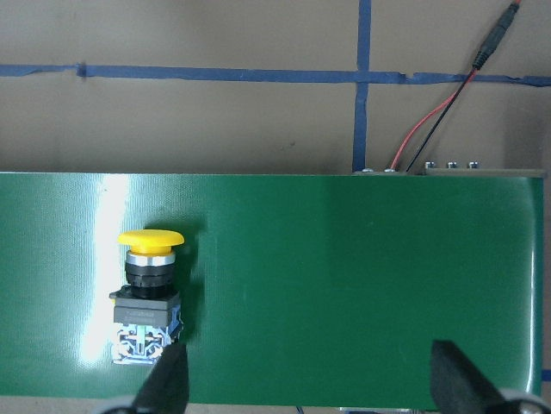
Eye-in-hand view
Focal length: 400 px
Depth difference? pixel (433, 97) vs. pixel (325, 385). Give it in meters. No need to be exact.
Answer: Approximately 0.07 meters.
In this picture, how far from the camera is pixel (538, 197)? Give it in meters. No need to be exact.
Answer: Roughly 0.26 meters.
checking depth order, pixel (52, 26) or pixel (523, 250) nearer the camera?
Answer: Closer: pixel (523, 250)
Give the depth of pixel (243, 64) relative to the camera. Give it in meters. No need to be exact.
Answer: 0.34 meters.
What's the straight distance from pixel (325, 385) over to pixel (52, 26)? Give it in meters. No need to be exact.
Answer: Roughly 0.36 meters in a straight line.
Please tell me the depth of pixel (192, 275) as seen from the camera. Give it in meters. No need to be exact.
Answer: It's roughly 0.27 meters from the lens.
